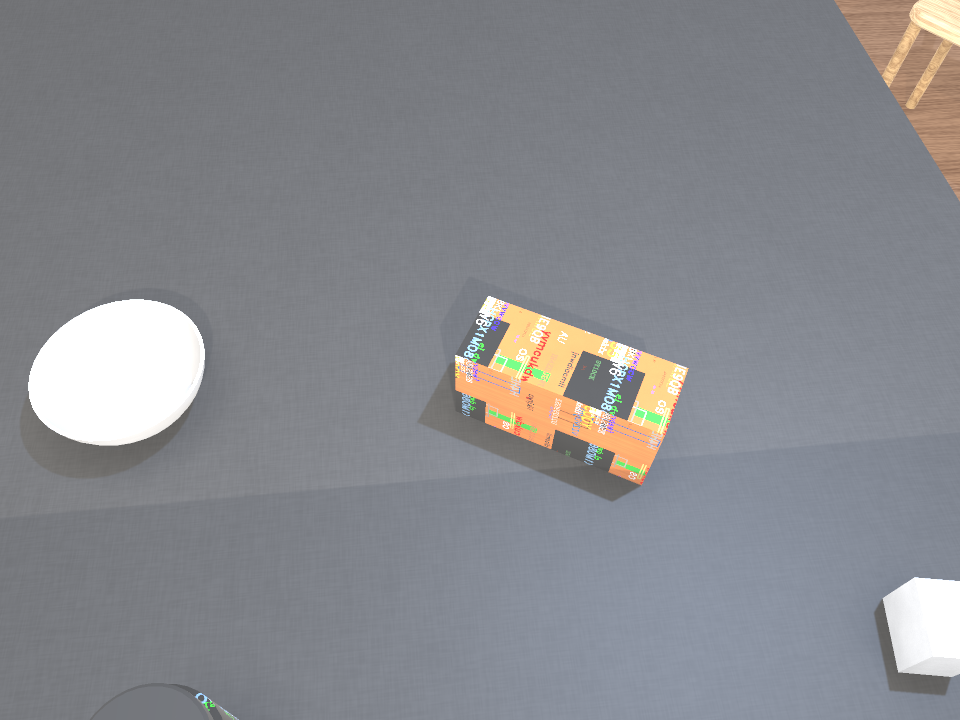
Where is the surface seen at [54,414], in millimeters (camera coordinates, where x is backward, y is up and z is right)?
(-616, -43, -339)

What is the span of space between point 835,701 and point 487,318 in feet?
1.215

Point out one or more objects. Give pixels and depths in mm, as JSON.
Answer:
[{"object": "box", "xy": [566, 388], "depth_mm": 575}]

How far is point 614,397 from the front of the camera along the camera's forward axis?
57.1 cm

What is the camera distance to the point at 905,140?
0.870 metres

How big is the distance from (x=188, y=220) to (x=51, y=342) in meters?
0.200

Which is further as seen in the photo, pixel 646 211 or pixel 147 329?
pixel 646 211

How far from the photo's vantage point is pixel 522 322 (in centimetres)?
60.8

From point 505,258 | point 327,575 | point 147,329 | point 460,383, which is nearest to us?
point 327,575

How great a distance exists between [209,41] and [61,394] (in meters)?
0.516

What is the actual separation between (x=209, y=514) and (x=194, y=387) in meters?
0.100

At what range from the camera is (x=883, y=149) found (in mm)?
861

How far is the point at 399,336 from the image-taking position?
0.705m

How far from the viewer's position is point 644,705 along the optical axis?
0.537 metres

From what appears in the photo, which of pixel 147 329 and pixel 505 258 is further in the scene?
pixel 505 258

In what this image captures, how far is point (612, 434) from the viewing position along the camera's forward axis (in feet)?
1.920

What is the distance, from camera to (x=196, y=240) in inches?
30.06

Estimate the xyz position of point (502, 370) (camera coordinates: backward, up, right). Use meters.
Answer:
(-0.582, -0.008, 0.017)
